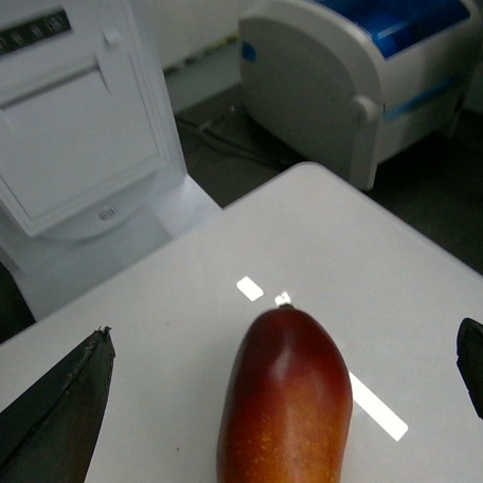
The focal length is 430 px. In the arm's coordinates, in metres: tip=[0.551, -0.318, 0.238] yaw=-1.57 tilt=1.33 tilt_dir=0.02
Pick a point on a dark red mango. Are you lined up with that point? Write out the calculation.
Dark red mango: at (287, 414)
Going straight down, the gripper lands at: (292, 477)
Offset right in the picture ≈ 0.001 m
Offset up in the picture ≈ 0.024 m
Picture right, in the arm's axes = (cos(yaw), sin(yaw)) = (cos(-1.57), sin(-1.57)) = (0.001, -1.000)
Picture up, in the arm's axes = (-sin(yaw), cos(yaw)) = (1.000, 0.001)
Move = offset right × picture right + offset up × picture up = 0.001 × (0.001, -1.000) + 0.024 × (1.000, 0.001) = (0.024, -0.001) m
New position = tip + move = (0.551, -0.318) + (0.024, -0.001) = (0.575, -0.319) m
Length of the move = √(0.024² + (-0.001)²) = 0.024 m
Lined up (within 0.02 m)? 0.024 ≥ 0.02, so no
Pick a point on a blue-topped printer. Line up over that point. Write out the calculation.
Blue-topped printer: at (357, 64)
Going straight down, the gripper lands at: (292, 477)
Offset right in the picture ≈ 0.084 m
Offset up in the picture ≈ 0.301 m
Picture right, in the arm's axes = (cos(yaw), sin(yaw)) = (cos(-1.57), sin(-1.57)) = (0.001, -1.000)
Picture up, in the arm's axes = (-sin(yaw), cos(yaw)) = (1.000, 0.001)
Move = offset right × picture right + offset up × picture up = 0.084 × (0.001, -1.000) + 0.301 × (1.000, 0.001) = (0.301, -0.084) m
New position = tip + move = (0.551, -0.318) + (0.301, -0.084) = (0.852, -0.402) m
Length of the move = √(0.301² + (-0.084)²) = 0.313 m
Lined up to begin with (within 0.02 m)? 0.313 ≥ 0.02, so no
